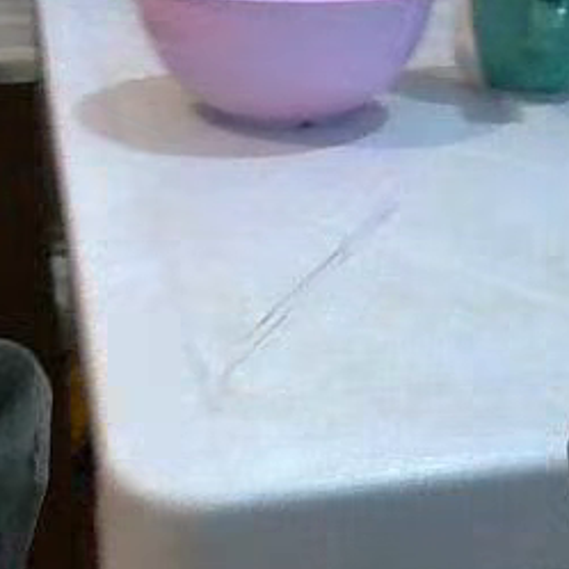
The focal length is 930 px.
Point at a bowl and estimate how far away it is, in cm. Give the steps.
Position in the image: (282, 28)
Endpoints: (151, 37), (421, 37)
Size in the image = 421 - 151 = 270 px
Real size ≈ 12.1 cm
Depth = focal length * real size / size in the image = 930 * 12.1 / 270 = 41.7 cm
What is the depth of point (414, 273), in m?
0.313
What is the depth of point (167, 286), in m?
0.303
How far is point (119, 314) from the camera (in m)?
0.287
